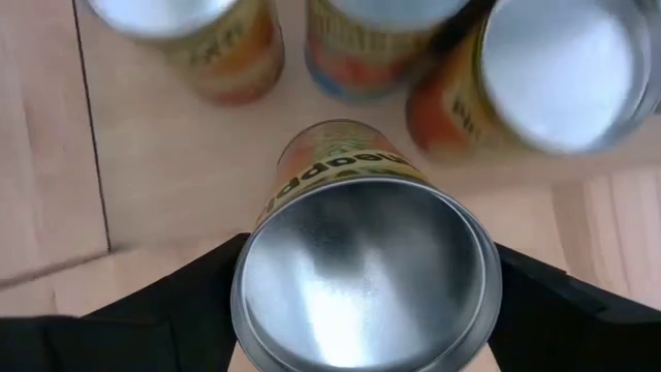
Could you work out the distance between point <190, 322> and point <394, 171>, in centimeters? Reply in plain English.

The distance separating point <190, 322> and point <394, 171> is roughly 5.5 cm.

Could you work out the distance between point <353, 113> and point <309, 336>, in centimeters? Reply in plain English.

The distance separating point <353, 113> and point <309, 336> is roughly 16.0 cm.

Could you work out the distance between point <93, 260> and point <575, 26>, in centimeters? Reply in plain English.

The distance separating point <93, 260> and point <575, 26> is roughly 31.3 cm.

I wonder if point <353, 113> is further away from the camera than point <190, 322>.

yes

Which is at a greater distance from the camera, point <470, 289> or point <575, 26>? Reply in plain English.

Between point <470, 289> and point <575, 26>, the greater distance from the camera belongs to point <575, 26>.

